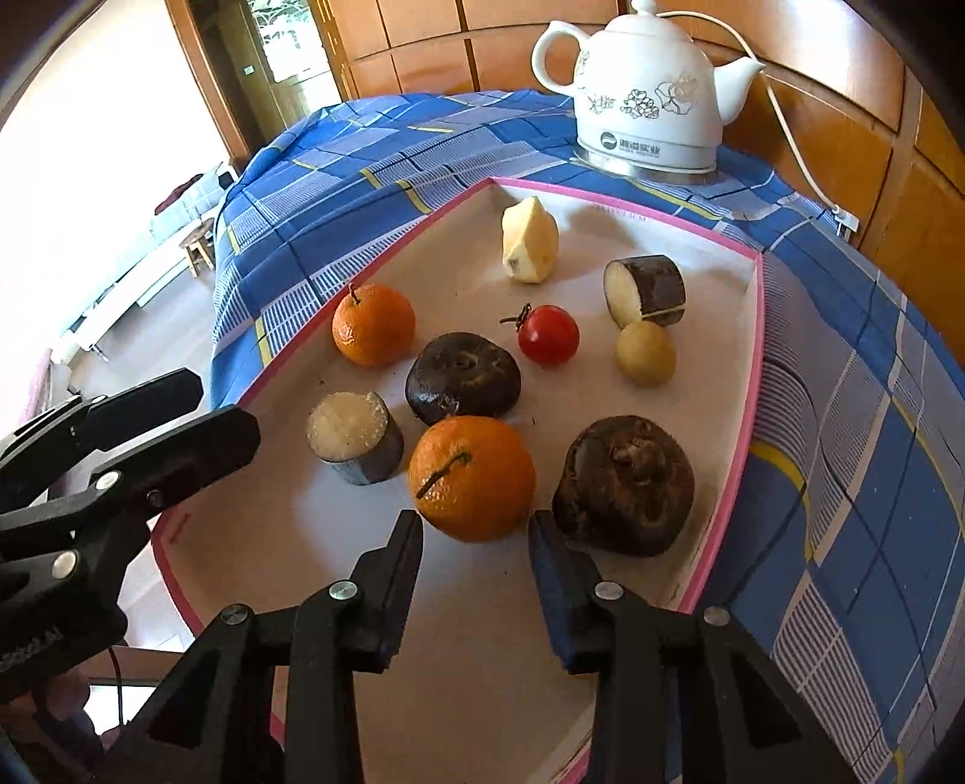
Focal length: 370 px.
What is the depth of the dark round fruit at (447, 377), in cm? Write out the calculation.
True size ≈ 4.4 cm
Endpoints: (405, 383), (519, 369)
Size in pixels = sqrt((519 - 405)^2 + (383 - 369)^2) = 115 px
Depth = focal length * true size / size in pixels = 370 * 4.4 / 115 = 14.2 cm
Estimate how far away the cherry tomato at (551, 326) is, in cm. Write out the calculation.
True size ≈ 2.5 cm
Endpoints: (521, 350), (569, 314)
Size in pixels = sqrt((569 - 521)^2 + (350 - 314)^2) = 60 px
Depth = focal length * true size / size in pixels = 370 * 2.5 / 60 = 15.4 cm
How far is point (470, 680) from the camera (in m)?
0.10
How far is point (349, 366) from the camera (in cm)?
18.1
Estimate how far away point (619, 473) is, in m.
0.11
